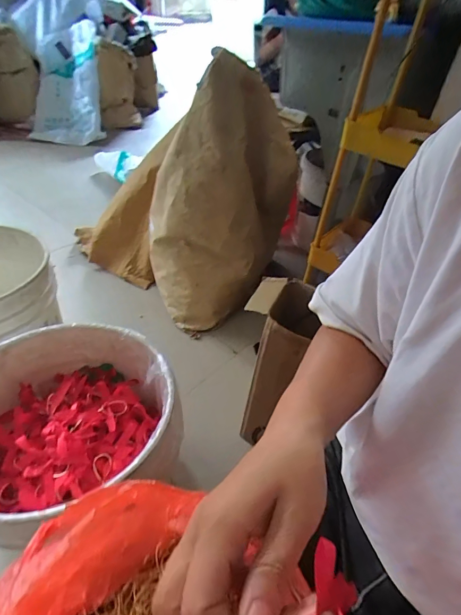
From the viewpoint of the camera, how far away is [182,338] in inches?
42.12

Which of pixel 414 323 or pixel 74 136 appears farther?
pixel 74 136

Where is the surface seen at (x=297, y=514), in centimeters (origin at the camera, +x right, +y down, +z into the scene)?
(3.5, 10.7, 19.0)

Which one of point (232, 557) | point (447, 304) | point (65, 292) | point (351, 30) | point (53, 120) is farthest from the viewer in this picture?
point (53, 120)

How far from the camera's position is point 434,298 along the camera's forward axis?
23.7 cm

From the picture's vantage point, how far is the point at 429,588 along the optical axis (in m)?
0.27

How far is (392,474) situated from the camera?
28.8 centimetres

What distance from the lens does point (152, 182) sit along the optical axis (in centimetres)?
119.2

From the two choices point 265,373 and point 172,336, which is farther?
point 172,336

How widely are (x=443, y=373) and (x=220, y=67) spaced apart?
760 millimetres

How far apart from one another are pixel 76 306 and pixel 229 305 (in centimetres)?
47.5

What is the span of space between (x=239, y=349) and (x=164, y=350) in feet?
0.70

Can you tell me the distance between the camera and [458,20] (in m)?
0.73

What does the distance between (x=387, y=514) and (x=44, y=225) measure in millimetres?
1647

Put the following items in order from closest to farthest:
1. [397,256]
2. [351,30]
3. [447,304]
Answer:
[447,304] → [397,256] → [351,30]

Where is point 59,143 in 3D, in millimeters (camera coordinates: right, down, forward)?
(-1006, -966, 2181)

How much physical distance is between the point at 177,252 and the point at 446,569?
2.928 ft

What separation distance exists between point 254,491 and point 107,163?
75.99 inches

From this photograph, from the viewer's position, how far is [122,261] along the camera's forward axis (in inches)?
48.87

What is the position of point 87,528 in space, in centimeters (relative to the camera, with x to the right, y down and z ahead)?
(-9.4, 14.5, 24.3)

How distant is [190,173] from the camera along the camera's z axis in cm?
86.6

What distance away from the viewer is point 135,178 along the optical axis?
47.67 inches

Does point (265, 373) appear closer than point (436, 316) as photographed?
No
